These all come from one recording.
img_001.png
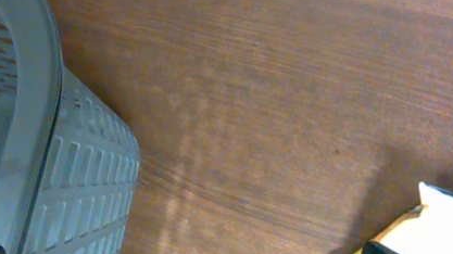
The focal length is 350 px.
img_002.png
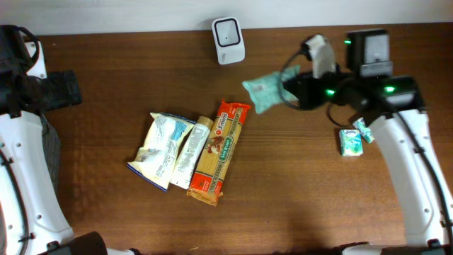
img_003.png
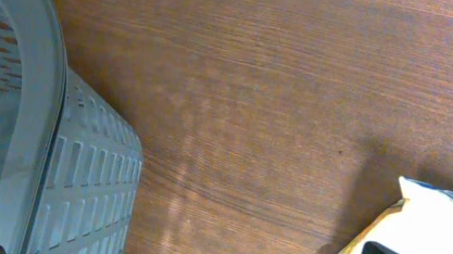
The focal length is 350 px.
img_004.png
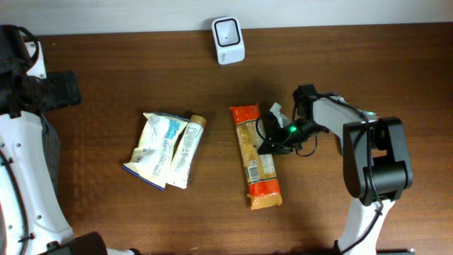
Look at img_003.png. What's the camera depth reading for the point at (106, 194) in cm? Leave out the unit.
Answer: 28.1
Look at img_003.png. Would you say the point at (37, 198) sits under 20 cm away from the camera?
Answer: Yes.
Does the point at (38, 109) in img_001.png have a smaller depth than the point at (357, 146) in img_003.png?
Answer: Yes.
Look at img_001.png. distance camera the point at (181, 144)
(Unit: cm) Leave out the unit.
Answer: 40.9
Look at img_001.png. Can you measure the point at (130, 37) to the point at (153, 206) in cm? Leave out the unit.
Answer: 21.2
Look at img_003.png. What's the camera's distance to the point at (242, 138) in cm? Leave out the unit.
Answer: 40.6
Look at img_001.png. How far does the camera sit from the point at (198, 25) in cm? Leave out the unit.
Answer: 43.3
